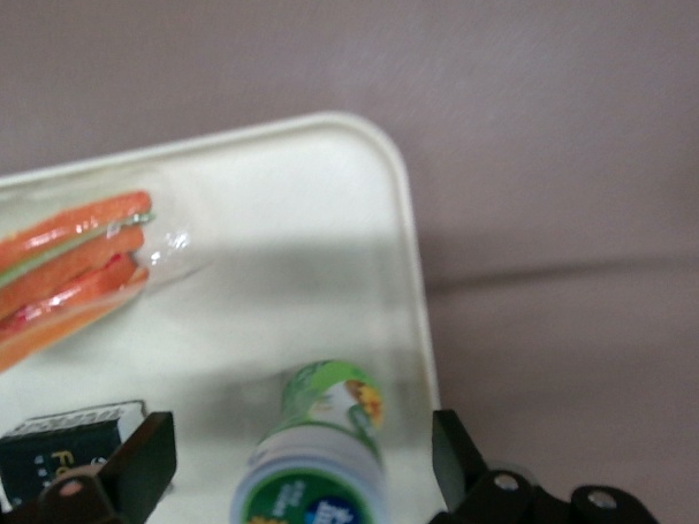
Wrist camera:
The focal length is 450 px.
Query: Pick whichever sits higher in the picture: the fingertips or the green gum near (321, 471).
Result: the fingertips
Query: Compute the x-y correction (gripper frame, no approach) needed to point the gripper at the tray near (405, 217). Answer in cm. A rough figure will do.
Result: 4 to the right and 7 up
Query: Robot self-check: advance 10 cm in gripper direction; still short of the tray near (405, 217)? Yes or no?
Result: no
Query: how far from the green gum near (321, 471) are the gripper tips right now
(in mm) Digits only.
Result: 20
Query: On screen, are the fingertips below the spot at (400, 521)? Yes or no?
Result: no
